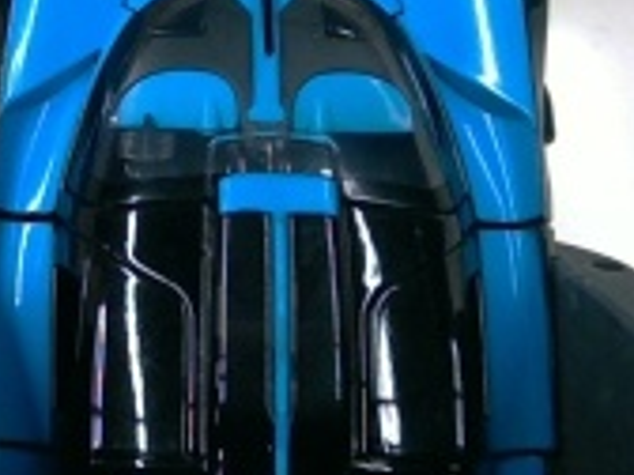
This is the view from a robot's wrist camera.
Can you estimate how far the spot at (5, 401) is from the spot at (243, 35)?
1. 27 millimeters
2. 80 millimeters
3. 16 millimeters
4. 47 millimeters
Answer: 4. 47 millimeters
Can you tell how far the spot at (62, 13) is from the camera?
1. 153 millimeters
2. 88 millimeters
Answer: 2. 88 millimeters
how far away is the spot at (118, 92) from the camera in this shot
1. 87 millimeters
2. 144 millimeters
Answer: 1. 87 millimeters
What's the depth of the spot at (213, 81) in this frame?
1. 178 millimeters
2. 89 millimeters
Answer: 2. 89 millimeters
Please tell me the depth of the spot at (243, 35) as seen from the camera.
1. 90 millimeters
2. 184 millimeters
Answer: 1. 90 millimeters
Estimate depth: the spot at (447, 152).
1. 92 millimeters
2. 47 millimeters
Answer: 1. 92 millimeters
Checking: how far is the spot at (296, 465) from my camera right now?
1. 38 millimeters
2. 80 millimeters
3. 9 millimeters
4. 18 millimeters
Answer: 2. 80 millimeters
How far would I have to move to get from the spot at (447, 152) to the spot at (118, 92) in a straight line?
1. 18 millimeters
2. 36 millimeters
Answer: 2. 36 millimeters
